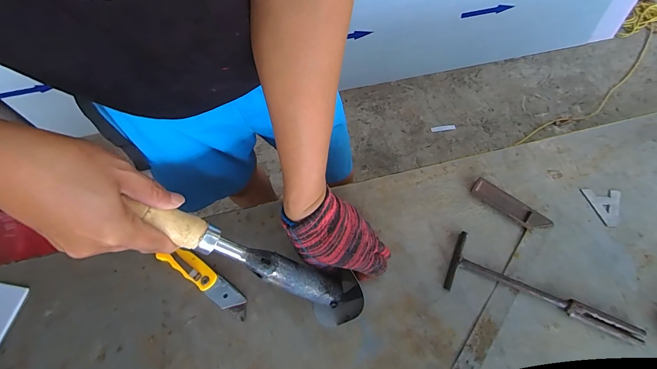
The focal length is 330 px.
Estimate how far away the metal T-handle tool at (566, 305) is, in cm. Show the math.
Opposite edges: (445, 275), (646, 332)
Actual size parallel to the image plane ~ 25.6 cm
Size in pixels = sqrt((646 - 445)**2 + (332 - 275)**2) = 209 px
Distance = focal length * actual size / size in pixels = 330 * 25.6 / 209 = 40.4 cm
